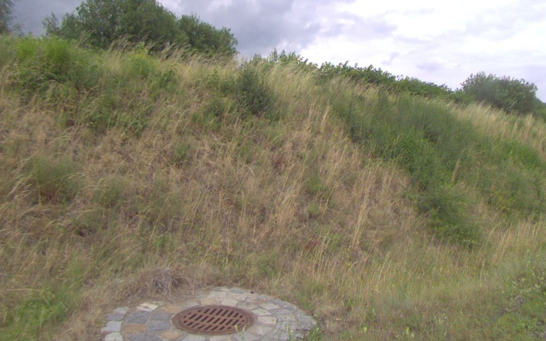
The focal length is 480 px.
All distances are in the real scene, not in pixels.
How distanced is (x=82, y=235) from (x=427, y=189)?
841 centimetres

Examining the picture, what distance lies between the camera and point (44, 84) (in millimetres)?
8197

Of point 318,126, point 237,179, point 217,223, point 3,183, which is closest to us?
point 3,183

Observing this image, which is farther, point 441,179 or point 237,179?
point 441,179

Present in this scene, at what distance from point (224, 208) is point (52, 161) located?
2.48 meters

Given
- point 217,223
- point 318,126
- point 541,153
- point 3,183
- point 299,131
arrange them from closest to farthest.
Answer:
point 3,183 → point 217,223 → point 299,131 → point 318,126 → point 541,153

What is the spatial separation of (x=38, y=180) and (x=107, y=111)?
2.21 m

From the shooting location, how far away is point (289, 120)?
448 inches

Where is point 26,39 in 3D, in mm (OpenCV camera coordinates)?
(-4265, -2192, 8487)

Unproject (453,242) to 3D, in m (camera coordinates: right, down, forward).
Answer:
(3.71, 1.43, 9.65)

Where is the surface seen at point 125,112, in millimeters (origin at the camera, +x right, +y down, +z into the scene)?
(-2582, -983, 8531)

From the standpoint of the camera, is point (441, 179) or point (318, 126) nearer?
point (441, 179)

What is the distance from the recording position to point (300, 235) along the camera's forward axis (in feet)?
25.5

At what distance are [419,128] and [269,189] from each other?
806 cm

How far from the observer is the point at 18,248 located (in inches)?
213

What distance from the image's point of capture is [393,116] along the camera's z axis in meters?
12.8

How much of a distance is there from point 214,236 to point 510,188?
36.9ft

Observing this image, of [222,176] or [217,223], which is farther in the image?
[222,176]

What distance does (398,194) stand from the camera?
10.7 metres

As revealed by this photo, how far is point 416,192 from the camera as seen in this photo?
10.5 meters

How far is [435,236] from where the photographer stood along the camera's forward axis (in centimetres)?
979

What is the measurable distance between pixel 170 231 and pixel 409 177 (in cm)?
715

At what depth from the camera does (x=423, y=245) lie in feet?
30.0
